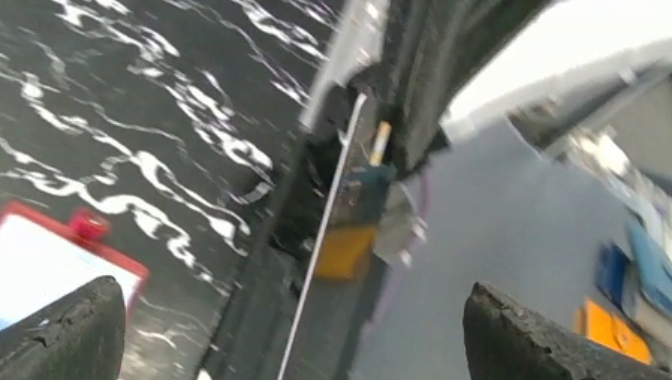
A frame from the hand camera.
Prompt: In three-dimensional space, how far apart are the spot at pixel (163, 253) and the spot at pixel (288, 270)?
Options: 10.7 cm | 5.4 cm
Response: 10.7 cm

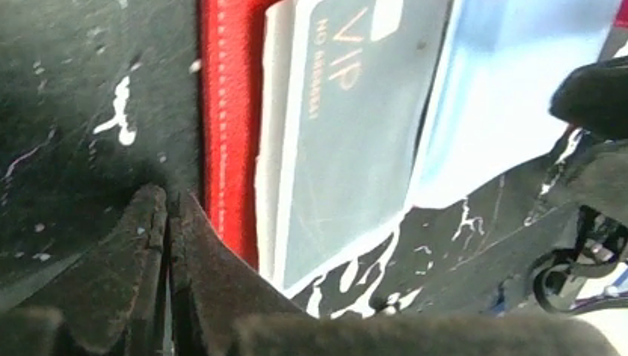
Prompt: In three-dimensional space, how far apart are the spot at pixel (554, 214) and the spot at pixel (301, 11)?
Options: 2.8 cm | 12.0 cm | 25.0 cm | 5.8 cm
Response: 25.0 cm

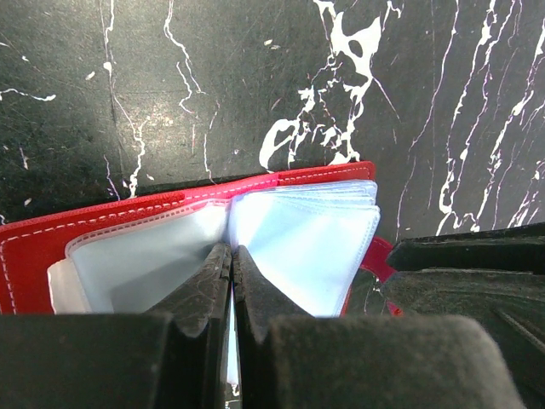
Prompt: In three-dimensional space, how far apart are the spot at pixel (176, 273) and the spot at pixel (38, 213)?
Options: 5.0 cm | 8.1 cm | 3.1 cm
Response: 5.0 cm

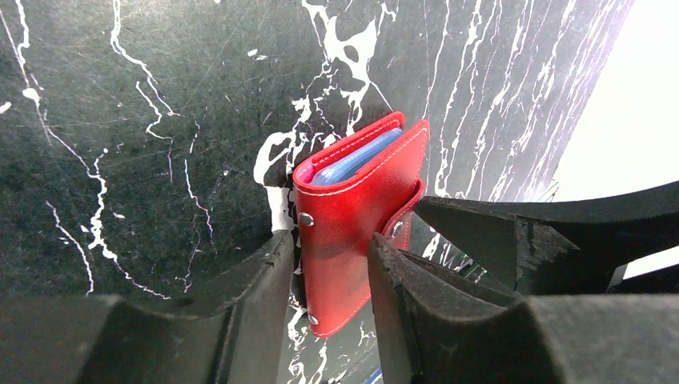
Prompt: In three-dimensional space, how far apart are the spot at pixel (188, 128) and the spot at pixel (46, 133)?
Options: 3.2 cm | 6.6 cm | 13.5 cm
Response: 3.2 cm

